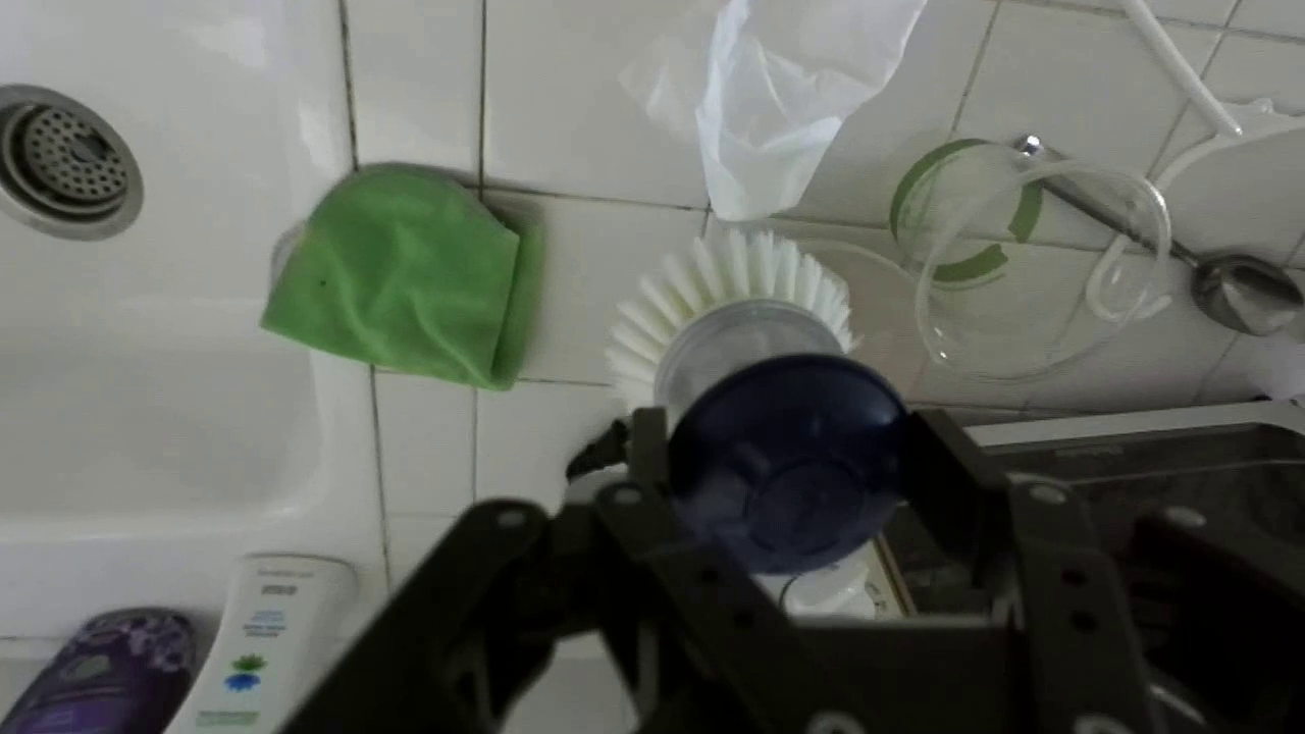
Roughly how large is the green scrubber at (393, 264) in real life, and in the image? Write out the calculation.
Actual size: about 11.4 cm
Opposite edges: (300, 238), (536, 304)
Apparent size = sqrt((536 - 300)^2 + (304 - 238)^2) = 245 px
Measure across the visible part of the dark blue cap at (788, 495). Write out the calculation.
Actual size: about 4.9 cm
Opposite edges: (788, 357), (788, 572)
Apparent size = 572 - 357 = 215 px
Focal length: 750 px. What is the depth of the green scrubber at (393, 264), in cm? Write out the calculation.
Distance from the camera = focal length * actual size / apparent size = 750 * 11.4 / 245 = 34.9 cm
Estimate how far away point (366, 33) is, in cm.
31.4
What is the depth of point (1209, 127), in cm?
36.9
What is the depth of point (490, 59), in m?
0.324
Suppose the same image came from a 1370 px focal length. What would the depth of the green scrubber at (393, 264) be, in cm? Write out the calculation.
Distance from the camera = focal length * actual size / apparent size = 1370 * 11.4 / 245 = 63.7 cm
